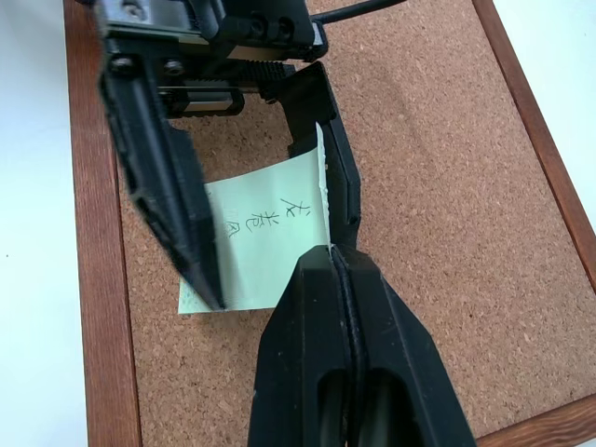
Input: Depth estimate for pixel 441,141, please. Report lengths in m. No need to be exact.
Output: 0.22 m.
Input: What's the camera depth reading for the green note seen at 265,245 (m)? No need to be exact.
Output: 0.12 m.
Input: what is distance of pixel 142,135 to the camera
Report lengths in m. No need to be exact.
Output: 0.10 m.
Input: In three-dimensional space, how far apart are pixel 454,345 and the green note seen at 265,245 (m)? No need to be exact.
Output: 0.12 m.
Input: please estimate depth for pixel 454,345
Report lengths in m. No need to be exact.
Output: 0.19 m.
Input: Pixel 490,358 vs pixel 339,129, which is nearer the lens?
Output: Pixel 339,129.
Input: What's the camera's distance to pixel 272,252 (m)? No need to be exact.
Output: 0.12 m.
